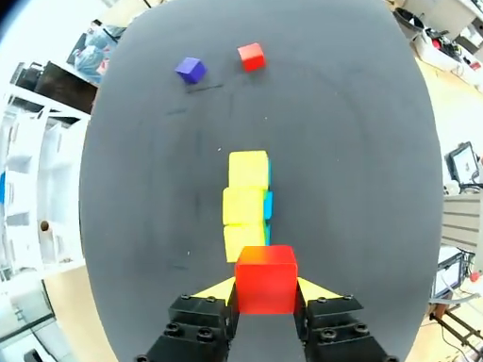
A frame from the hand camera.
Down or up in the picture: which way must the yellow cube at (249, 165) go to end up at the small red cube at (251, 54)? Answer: up
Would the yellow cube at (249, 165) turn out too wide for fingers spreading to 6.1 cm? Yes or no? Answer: No.
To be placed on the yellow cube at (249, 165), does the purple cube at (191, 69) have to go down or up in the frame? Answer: down
